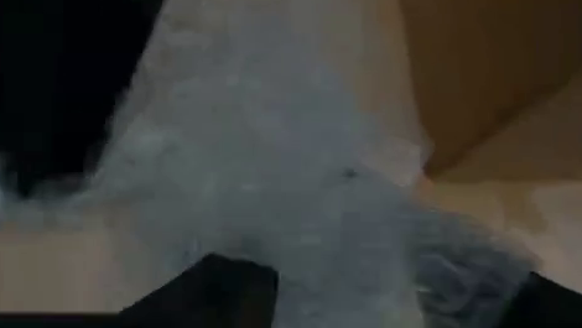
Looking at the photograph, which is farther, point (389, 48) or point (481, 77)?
point (389, 48)

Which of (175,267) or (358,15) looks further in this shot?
(358,15)

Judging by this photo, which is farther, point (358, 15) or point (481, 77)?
point (358, 15)

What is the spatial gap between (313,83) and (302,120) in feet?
0.103

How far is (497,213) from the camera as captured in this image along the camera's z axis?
0.273 meters

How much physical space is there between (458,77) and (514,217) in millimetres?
112

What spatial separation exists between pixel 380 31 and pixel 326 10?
46 mm

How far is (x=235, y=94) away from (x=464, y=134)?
0.155 metres

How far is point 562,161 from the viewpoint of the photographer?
0.790 feet

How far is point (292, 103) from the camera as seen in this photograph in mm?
289

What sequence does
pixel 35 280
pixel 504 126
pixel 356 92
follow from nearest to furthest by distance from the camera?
pixel 504 126 < pixel 35 280 < pixel 356 92

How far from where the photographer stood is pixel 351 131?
285 millimetres

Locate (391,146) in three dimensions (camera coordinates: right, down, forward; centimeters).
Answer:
(7.2, -1.2, 28.4)

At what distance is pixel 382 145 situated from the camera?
0.284 m

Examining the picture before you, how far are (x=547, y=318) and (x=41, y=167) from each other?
0.254 feet

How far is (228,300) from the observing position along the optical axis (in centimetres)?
6.1

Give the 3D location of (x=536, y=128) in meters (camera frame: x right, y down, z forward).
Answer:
(0.120, -0.018, 0.192)

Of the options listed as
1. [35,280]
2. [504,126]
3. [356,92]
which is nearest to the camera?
[504,126]

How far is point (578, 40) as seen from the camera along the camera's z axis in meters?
0.146

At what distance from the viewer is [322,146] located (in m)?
0.280

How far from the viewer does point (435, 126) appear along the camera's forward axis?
26.5 cm

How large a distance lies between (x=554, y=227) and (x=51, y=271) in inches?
12.90

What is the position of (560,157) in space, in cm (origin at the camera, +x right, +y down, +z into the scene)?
(16.2, -0.4, 23.5)
